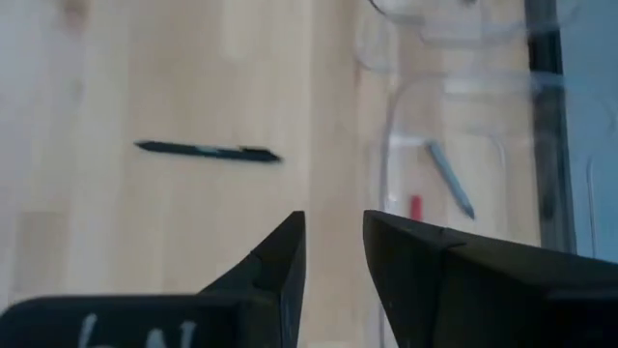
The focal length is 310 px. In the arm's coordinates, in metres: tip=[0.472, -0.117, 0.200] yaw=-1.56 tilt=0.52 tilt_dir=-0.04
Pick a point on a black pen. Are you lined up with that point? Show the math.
Black pen: pixel (243, 154)
Where the gripper would land: (312, 223)
Gap right in the image ~ -0.070 m
Gap up in the image ~ 0.069 m
Image right, in the arm's axes = (cos(yaw), sin(yaw)) = (cos(-1.56), sin(-1.56)) = (0.011, -1.000)
Image up, in the arm's axes = (-sin(yaw), cos(yaw)) = (1.000, 0.011)
Move = gap right * image right + gap up * image up = -0.070 * (0.011, -1.000) + 0.069 * (1.000, 0.011) = (0.068, 0.071) m
New position = tip + move = (0.472, -0.117) + (0.068, 0.071) = (0.540, -0.046) m
Length of the move = sqrt(0.068**2 + 0.071**2) = 0.098 m
Lined up (within 0.02 m)? 0.098 >= 0.02, so no
